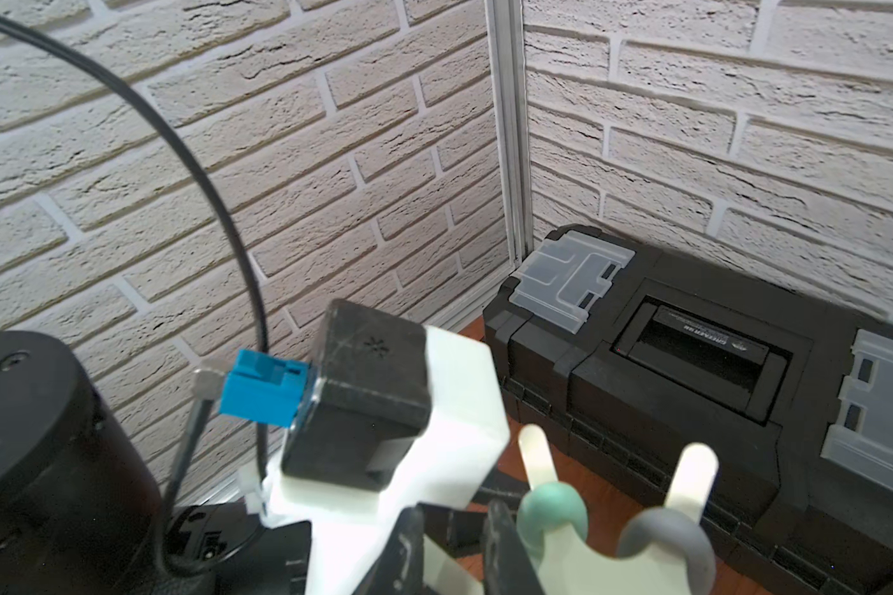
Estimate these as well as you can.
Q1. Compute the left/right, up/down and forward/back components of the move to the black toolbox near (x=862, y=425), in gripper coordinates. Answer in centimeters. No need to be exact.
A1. right by 29 cm, down by 13 cm, forward by 18 cm

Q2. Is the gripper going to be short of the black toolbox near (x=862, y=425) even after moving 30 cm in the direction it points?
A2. no

